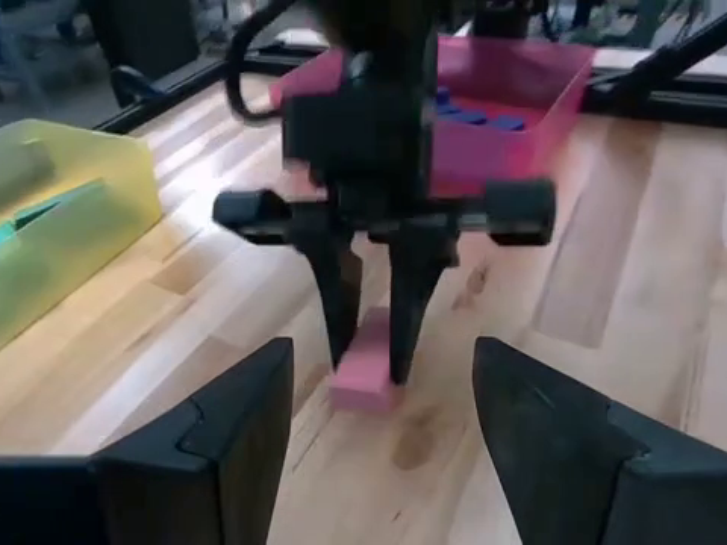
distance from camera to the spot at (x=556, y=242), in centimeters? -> About 36.2 cm.
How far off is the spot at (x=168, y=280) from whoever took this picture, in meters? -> Roughly 0.368 m.
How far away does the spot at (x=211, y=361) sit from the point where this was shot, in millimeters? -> 307 mm from the camera.
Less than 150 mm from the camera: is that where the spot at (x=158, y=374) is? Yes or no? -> no
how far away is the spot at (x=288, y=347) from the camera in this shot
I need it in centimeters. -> The spot at (x=288, y=347) sits about 9.9 cm away.
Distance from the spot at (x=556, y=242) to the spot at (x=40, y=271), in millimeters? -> The distance is about 372 mm.
